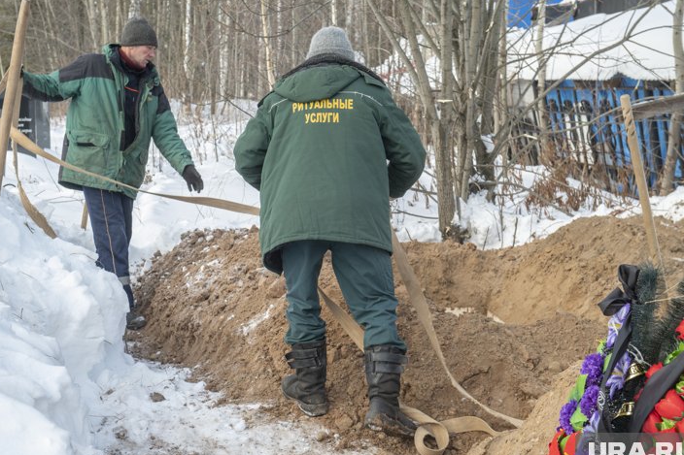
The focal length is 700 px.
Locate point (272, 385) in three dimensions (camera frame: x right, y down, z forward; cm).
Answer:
(-37, 85, 374)

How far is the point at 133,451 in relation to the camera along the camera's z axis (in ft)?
10.1

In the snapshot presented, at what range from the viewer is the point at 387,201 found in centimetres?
340

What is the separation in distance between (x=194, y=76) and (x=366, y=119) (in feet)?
43.7

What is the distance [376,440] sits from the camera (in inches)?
130

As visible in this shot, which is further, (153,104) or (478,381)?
(153,104)

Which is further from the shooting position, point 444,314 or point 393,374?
point 444,314

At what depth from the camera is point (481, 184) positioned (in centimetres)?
689

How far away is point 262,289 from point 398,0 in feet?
8.80

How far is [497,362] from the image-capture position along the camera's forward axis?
3.84 metres

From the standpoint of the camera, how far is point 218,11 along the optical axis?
46.0 feet

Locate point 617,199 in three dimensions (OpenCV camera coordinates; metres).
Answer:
(3.01, -0.31, 7.64)

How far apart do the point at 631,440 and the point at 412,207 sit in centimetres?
600

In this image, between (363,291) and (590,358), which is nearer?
(590,358)

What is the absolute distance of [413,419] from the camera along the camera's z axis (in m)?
3.38

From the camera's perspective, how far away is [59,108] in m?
19.3

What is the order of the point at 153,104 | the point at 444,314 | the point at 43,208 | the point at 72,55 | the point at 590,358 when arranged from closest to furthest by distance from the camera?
1. the point at 590,358
2. the point at 444,314
3. the point at 153,104
4. the point at 43,208
5. the point at 72,55

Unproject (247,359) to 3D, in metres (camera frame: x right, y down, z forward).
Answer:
(-0.55, 0.77, 4.04)

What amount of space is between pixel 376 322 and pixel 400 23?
613cm

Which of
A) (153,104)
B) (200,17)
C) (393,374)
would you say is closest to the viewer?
(393,374)

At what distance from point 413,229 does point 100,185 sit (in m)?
2.87

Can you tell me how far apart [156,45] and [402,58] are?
2.08 metres

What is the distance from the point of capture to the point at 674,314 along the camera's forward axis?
1851 millimetres
